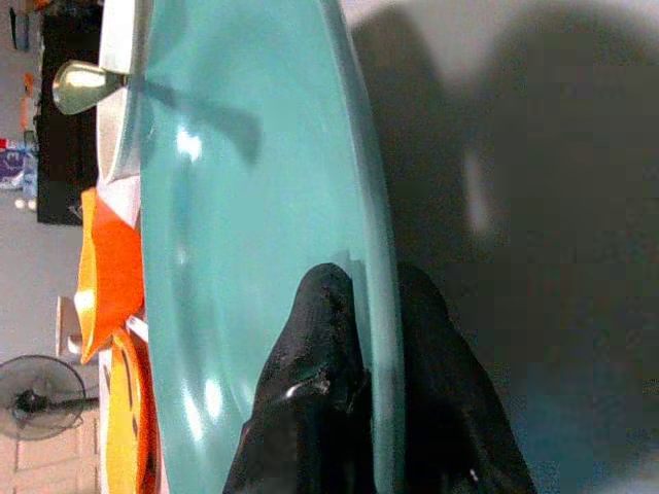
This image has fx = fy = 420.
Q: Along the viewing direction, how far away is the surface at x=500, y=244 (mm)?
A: It's about 98 millimetres away.
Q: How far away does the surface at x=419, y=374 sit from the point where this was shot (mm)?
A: Looks like 62 millimetres.
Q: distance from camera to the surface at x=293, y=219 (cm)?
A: Close to 12.6 centimetres.
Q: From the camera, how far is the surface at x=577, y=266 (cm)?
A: It's about 8.5 centimetres away.
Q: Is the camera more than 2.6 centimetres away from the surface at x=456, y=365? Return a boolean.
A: true
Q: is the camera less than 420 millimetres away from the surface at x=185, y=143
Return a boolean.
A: true
